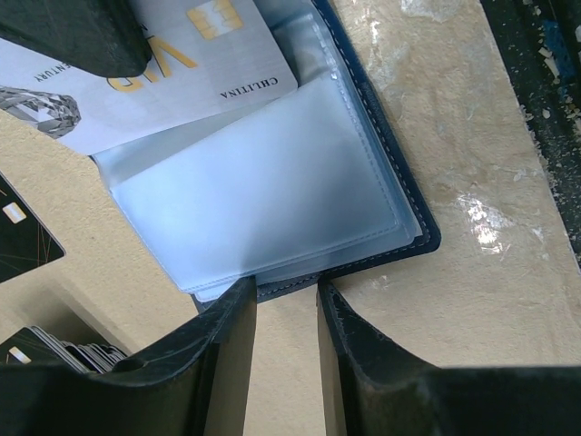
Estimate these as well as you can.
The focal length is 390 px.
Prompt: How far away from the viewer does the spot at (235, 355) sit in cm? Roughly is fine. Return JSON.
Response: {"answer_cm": 10}

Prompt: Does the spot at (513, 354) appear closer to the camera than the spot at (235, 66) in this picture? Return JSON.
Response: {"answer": false}

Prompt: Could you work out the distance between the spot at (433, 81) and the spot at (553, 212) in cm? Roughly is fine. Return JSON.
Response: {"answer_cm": 5}

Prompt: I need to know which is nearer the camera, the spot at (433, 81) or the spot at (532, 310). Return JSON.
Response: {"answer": "spot at (433, 81)"}

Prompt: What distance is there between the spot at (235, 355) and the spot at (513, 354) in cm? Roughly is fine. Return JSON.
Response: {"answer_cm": 11}

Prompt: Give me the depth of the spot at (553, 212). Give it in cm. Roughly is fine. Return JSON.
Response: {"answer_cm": 11}

